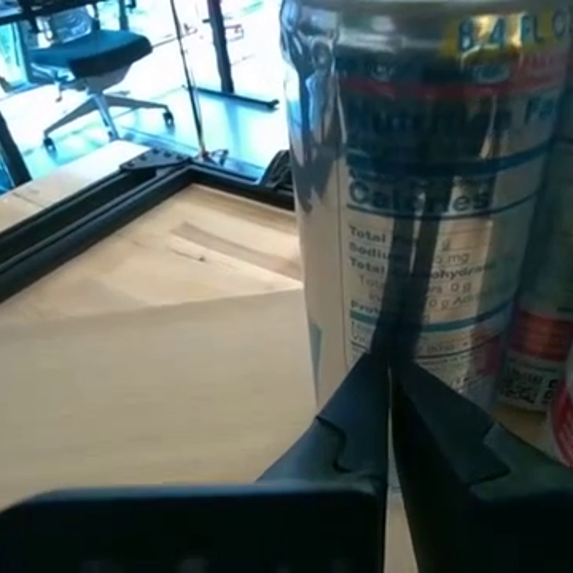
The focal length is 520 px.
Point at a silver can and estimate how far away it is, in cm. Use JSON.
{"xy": [427, 78], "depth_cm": 8.3}
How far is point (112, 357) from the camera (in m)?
0.203
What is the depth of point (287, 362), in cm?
19.9
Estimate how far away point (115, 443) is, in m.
0.172
